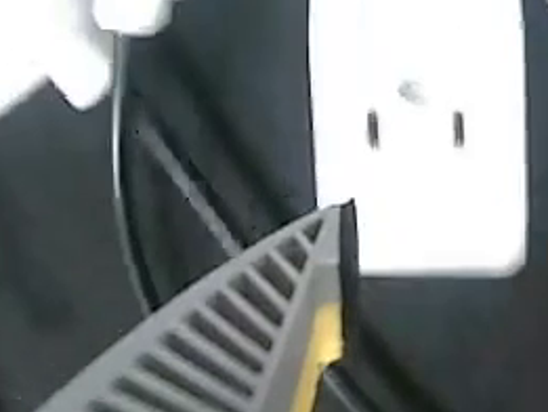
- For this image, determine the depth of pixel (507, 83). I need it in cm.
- It's roughly 12.8cm from the lens.
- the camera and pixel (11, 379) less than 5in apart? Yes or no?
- no
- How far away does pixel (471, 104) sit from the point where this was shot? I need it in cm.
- Roughly 12.9cm.
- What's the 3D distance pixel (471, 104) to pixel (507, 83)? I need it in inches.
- Roughly 0.2in.
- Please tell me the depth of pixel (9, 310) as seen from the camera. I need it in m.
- It's roughly 0.179m from the lens.
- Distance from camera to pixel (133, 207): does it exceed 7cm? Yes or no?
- yes
